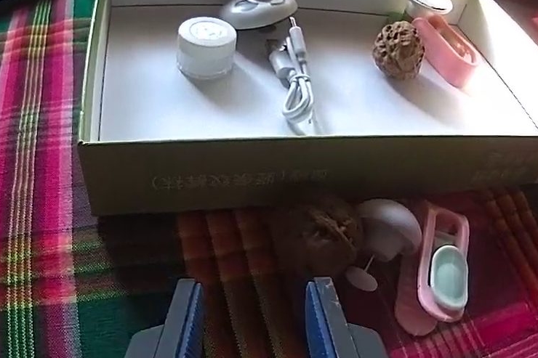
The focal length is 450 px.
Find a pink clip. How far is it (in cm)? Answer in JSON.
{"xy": [451, 51], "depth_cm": 22.6}
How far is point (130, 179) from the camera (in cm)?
13.5
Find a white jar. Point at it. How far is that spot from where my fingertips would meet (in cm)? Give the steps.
Where the fingertips would meet: at (252, 294), depth ≈ 13.1 cm
White jar: at (207, 46), depth ≈ 18.9 cm
Ahead = object depth − fingertip depth = 18.9 − 13.1 = 5.8 cm
Right of the fingertips ≈ -2.0 cm
Down from the fingertips ≈ -9.2 cm
Straight-line distance = √(ahead² + right² + down²) = √(5.8² + (-2.0)² + (-9.2)²) = 11.1 cm
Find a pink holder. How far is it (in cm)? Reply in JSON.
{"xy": [440, 273], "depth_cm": 13.1}
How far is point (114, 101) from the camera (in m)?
0.184
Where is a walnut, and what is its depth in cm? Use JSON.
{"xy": [398, 51], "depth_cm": 20.9}
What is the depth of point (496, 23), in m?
0.249
